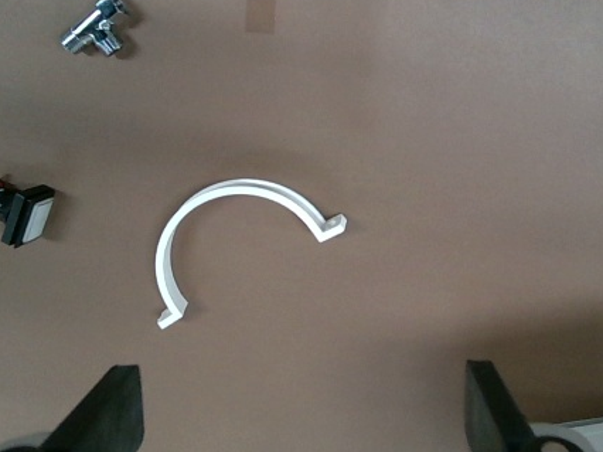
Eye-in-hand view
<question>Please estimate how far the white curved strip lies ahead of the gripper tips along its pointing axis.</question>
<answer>32.9 cm</answer>
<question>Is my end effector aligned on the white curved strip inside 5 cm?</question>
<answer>yes</answer>
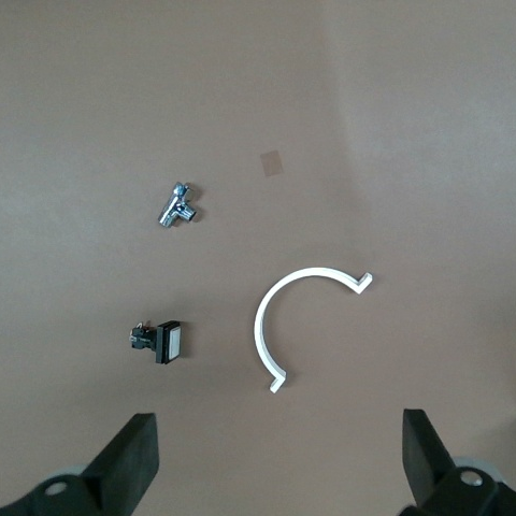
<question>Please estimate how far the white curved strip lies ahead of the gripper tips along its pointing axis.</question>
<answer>37.0 cm</answer>
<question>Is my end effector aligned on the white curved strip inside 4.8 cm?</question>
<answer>no</answer>
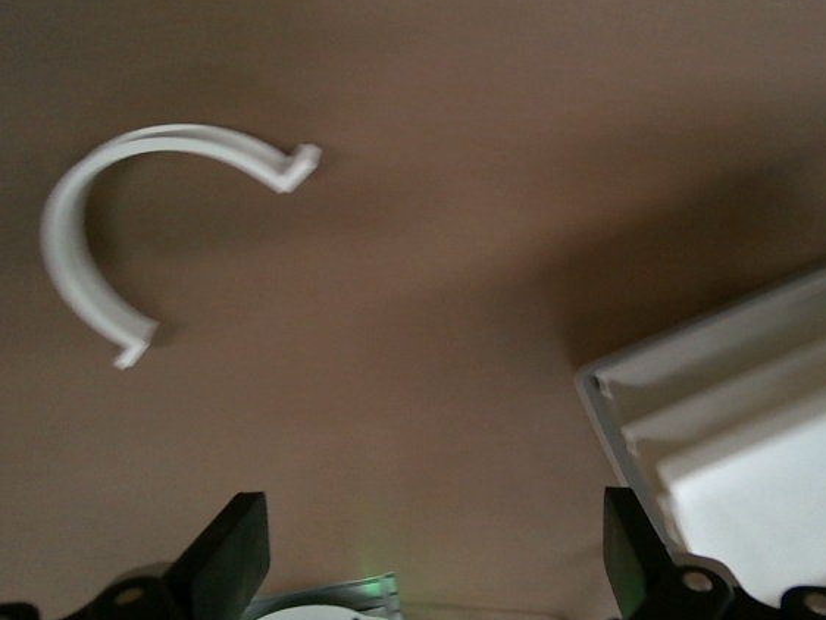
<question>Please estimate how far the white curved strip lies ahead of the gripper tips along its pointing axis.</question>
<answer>18.9 cm</answer>
